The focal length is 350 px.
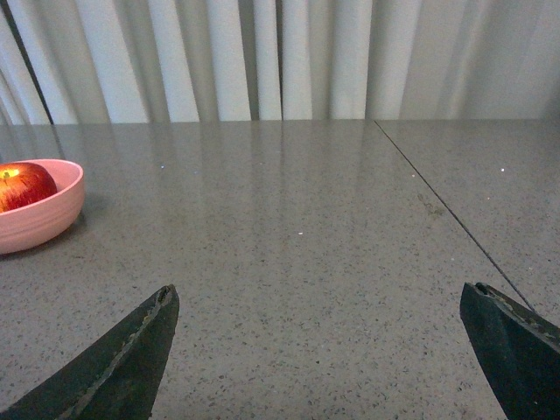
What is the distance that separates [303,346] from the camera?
0.231m

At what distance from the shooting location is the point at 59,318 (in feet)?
0.842

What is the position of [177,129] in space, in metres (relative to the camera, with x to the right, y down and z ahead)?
(-0.199, -0.162, 0.669)

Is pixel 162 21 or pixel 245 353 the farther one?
pixel 162 21

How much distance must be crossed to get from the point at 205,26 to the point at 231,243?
20.15 inches

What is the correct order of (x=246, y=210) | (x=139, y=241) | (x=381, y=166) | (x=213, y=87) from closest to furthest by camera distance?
1. (x=139, y=241)
2. (x=246, y=210)
3. (x=381, y=166)
4. (x=213, y=87)

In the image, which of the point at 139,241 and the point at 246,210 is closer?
the point at 139,241

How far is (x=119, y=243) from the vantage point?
34.1 centimetres

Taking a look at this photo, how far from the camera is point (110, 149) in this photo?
58.6 centimetres

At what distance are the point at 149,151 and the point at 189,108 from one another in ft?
0.599

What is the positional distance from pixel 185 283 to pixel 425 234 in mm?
235

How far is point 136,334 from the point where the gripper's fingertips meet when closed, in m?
0.047

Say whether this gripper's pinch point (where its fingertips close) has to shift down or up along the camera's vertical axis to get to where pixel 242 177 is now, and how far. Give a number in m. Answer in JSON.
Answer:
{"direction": "up", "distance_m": 0.073}

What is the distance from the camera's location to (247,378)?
0.695 feet

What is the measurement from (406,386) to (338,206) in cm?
22.3

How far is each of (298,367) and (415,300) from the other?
108mm

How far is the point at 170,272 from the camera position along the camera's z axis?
302mm

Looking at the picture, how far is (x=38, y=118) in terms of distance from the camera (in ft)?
2.386

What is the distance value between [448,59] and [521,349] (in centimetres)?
75.2

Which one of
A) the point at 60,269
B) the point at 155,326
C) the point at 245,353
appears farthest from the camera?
the point at 60,269

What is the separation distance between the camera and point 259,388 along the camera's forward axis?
206mm

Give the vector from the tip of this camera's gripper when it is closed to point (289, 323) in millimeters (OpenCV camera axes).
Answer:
(-2, 55, 148)

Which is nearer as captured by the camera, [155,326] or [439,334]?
[155,326]

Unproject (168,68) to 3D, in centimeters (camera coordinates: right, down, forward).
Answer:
(-21.8, -28.4, 67.5)

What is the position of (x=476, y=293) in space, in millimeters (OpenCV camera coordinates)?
(53, 21, 93)

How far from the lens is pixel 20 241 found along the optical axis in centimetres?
29.8

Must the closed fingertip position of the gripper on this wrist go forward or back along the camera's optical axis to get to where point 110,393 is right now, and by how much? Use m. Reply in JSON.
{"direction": "back", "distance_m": 0.033}
